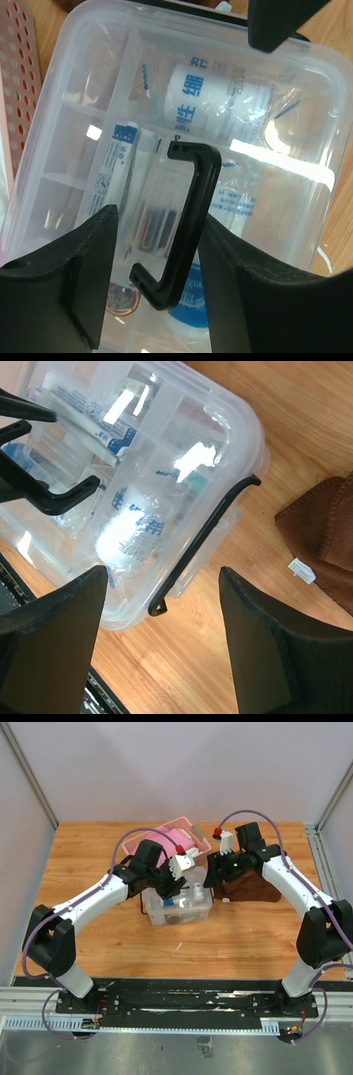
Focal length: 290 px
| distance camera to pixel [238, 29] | 16 cm |
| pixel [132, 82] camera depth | 16 cm |
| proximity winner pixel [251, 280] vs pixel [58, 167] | pixel [251, 280] |
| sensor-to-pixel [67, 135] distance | 16 cm |
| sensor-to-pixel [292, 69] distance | 15 cm |
